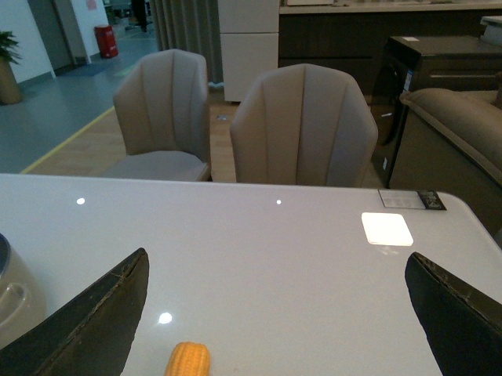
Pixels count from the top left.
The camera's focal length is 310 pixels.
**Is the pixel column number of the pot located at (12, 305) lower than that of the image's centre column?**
Yes.

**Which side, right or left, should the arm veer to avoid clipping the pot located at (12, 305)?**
Right.

